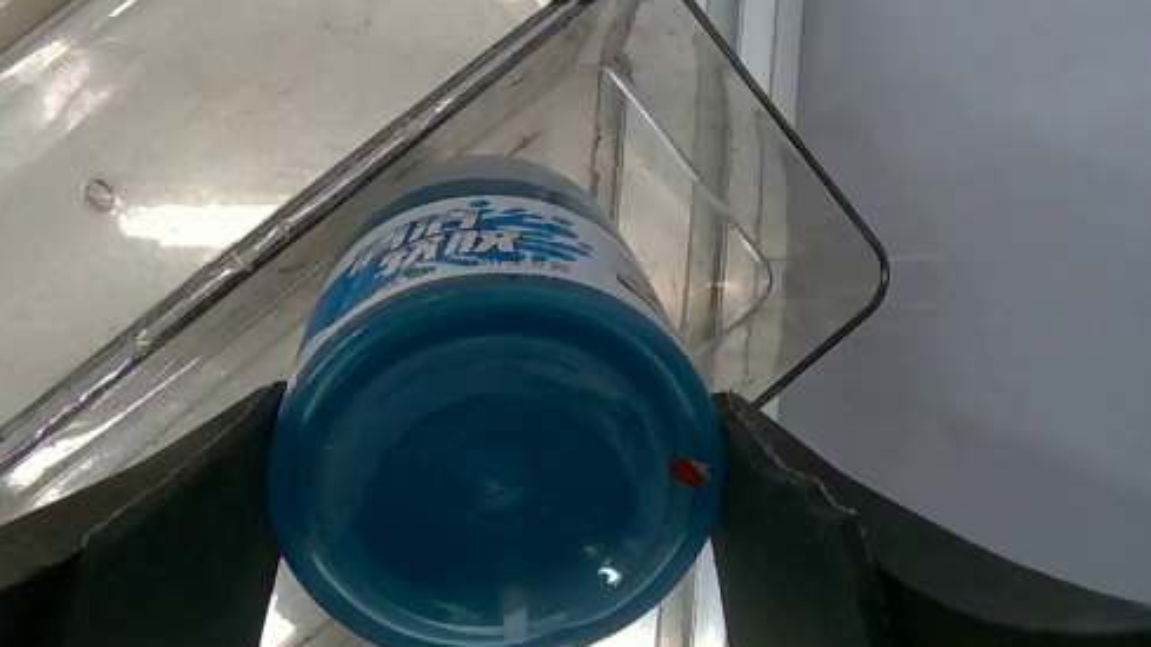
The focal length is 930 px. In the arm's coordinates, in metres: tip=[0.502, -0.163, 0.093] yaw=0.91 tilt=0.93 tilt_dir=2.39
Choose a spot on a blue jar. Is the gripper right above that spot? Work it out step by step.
Blue jar: pixel (490, 405)
Where the gripper would land: (503, 414)
Gap right in the picture: about -0.004 m
Gap up in the picture: about 0.003 m
Picture right, in the arm's axes = (cos(yaw), sin(yaw)) = (cos(0.91), sin(0.91)) = (0.614, 0.790)
Picture up, in the arm's axes = (-sin(yaw), cos(yaw)) = (-0.790, 0.614)
Move = gap right * picture right + gap up * picture up = -0.004 * (0.614, 0.790) + 0.003 * (-0.790, 0.614) = (-0.005, -0.001) m
Target = tip + move = (0.502, -0.163) + (-0.005, -0.001) = (0.497, -0.164) m
Length of the move = sqrt((-0.005)^2 + (-0.001)^2) = 0.005 m
Lined up (within 0.02 m)? 0.005 < 0.02, so yes
